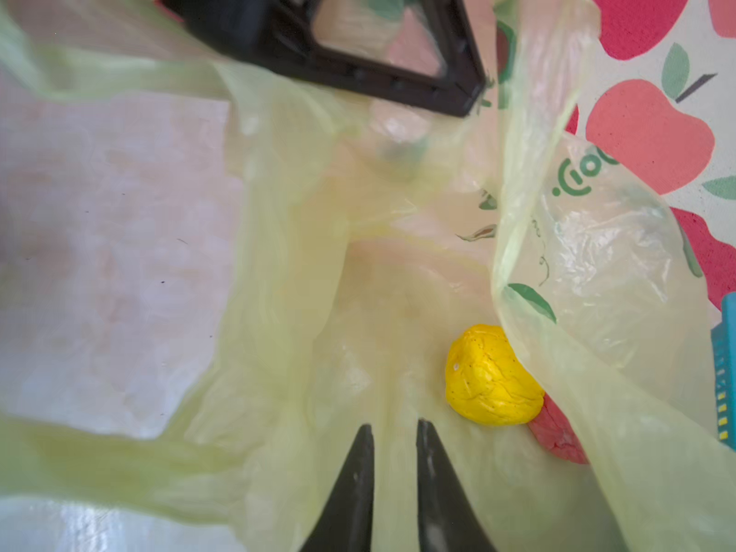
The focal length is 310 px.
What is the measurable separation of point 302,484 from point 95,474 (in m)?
0.112

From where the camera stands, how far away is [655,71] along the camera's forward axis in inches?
16.93

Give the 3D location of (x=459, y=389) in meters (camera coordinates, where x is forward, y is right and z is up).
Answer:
(0.226, 0.069, -0.078)

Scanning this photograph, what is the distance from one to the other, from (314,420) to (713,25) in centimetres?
65.9

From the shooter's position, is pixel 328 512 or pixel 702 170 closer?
pixel 328 512

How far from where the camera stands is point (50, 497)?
7.02 inches

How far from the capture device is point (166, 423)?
0.205 m

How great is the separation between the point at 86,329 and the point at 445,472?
0.253 m

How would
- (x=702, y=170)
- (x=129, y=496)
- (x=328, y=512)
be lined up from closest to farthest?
(x=328, y=512) → (x=129, y=496) → (x=702, y=170)

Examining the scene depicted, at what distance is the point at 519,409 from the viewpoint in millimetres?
209

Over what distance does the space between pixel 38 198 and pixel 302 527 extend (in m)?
0.298

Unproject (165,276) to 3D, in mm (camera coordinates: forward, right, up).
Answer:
(251, -154, 0)

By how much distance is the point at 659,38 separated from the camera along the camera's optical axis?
41.6 cm

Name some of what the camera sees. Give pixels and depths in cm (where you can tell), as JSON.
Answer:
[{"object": "pink-red fruit", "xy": [559, 435]}, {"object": "yellow fruit", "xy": [490, 378], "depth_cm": 21.0}]

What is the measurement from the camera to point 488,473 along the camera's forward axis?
23.4 centimetres

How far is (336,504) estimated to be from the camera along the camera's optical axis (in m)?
0.066

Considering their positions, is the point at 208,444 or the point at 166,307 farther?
the point at 166,307

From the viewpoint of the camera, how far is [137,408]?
0.675 ft
